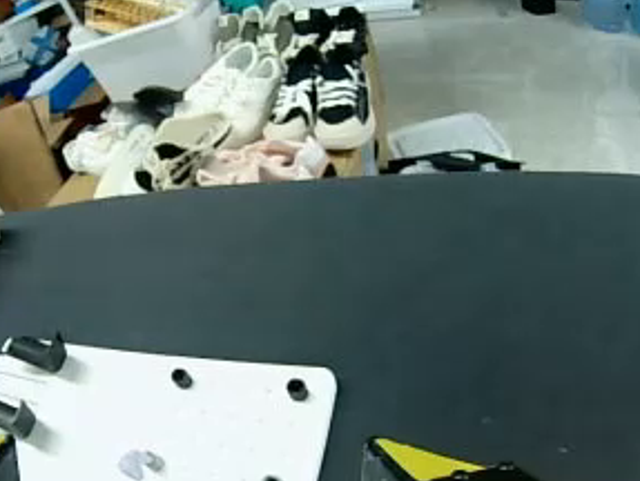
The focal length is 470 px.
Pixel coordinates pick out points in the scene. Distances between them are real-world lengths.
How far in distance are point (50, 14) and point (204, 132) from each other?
3179mm

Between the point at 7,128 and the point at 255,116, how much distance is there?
3.428 ft

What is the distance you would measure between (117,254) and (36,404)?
0.546 feet

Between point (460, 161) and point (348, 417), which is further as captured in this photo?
point (460, 161)

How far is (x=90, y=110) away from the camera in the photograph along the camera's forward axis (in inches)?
73.62

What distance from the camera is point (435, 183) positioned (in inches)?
15.60

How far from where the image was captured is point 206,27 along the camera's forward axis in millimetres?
1157

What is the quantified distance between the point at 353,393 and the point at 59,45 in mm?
3637

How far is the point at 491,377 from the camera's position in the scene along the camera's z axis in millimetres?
269

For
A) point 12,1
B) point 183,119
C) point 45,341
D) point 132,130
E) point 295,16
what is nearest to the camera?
point 45,341

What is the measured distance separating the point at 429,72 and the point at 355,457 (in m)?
2.09

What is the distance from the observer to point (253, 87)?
3.149ft

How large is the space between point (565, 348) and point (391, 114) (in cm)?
170.7

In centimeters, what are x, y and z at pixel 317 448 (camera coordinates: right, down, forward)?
(0.3, 11.8, 25.2)

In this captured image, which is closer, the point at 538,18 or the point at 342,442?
the point at 342,442

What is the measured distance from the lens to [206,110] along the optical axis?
36.34 inches

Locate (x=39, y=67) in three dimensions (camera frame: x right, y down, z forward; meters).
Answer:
(-1.951, -1.321, 2.810)

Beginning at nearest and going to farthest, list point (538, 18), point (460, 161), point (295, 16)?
point (295, 16) < point (460, 161) < point (538, 18)

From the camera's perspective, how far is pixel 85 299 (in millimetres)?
382

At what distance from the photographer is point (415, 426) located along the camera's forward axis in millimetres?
258

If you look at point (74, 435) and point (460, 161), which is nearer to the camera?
point (74, 435)

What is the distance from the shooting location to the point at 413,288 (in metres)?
0.33

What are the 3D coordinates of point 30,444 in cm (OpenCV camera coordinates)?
(-20.7, 15.3, 27.5)
